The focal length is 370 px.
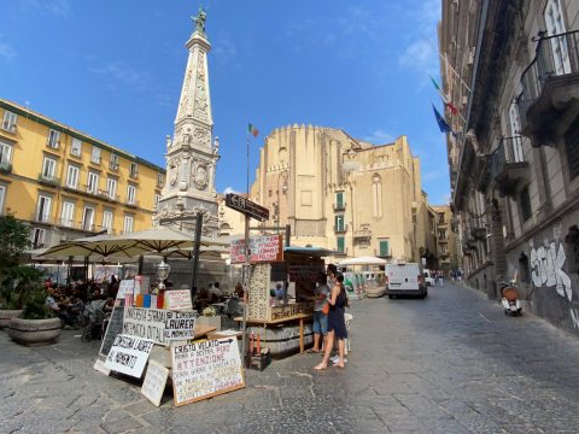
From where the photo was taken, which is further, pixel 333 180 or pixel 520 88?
pixel 333 180

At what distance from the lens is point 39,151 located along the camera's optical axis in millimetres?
31197

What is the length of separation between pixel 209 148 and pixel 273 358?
59.9 feet

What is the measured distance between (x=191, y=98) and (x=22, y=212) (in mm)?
18276

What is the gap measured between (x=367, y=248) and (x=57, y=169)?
115 feet

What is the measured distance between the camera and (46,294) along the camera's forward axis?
750 cm

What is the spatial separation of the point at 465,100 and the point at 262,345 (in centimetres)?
2031

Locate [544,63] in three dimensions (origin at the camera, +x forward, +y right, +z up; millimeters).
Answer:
(7585, 5074, 3069)

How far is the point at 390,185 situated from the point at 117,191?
105 feet

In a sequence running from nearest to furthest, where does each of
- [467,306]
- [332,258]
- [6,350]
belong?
[6,350], [467,306], [332,258]

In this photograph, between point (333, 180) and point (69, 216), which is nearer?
point (69, 216)

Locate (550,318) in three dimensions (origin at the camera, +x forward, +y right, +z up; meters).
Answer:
(9.51, 6.50, -2.54)

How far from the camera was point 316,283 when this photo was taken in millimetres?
8622

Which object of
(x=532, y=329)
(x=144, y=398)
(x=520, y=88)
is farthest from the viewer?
(x=520, y=88)

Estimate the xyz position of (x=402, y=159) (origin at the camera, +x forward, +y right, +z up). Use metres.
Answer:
(53.22, 15.96, 8.16)

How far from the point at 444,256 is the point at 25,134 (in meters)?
64.8

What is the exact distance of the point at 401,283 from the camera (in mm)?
20870

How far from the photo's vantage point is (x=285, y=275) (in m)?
7.90

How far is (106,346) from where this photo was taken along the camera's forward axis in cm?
613

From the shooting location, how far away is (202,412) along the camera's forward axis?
13.6ft

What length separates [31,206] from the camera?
29.9 metres

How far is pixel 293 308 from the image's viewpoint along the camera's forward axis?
739 centimetres

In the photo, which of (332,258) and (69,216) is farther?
(332,258)
